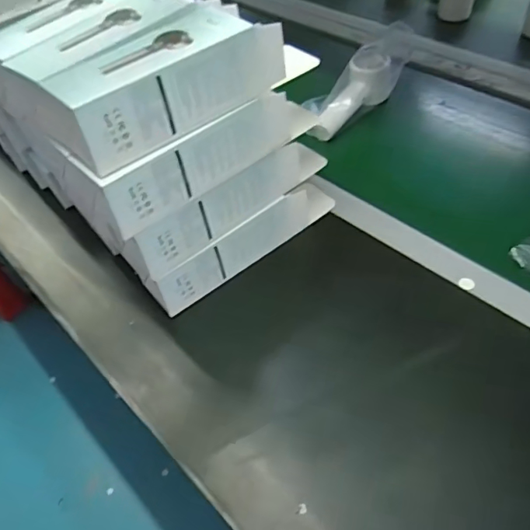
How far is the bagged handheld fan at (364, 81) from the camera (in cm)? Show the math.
Edge pixels: (307, 134), (413, 30)
True size ≈ 21.6 cm
Size in the image = sqrt((413 - 307)^2 + (134 - 30)^2) = 148 px
Focal length ≈ 500 px
Distance from the camera = focal length * true size / size in the image = 500 * 21.6 / 148 = 73.0 cm
